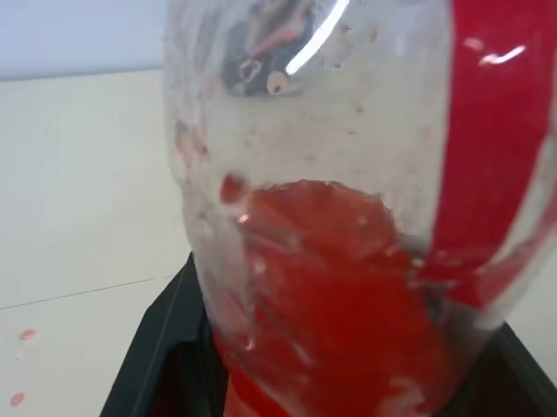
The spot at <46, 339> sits 160 millimeters from the camera.
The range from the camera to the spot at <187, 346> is 61 millimeters.
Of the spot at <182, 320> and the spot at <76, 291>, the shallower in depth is the spot at <182, 320>.
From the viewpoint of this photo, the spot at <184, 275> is 75 millimeters away.
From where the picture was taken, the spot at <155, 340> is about 62 millimeters away.
